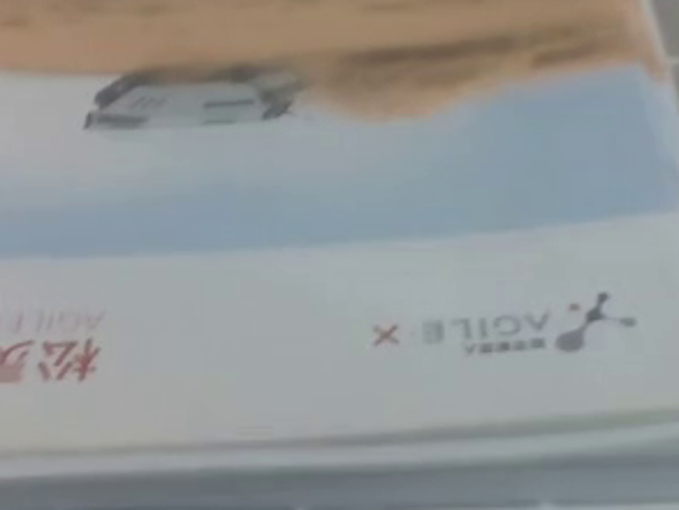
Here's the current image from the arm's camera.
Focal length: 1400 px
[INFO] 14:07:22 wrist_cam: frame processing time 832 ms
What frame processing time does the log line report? 832 ms
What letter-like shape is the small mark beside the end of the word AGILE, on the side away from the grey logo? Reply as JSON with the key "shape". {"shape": "X"}
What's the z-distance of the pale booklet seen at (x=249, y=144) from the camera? In camera coordinates, the pale booklet seen at (x=249, y=144) has a depth of 332 mm.
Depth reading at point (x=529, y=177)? The estimated depth of point (x=529, y=177) from the camera is 313 mm.
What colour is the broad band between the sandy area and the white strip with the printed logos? Pale blue
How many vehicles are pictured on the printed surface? There is one vehicle pictured.
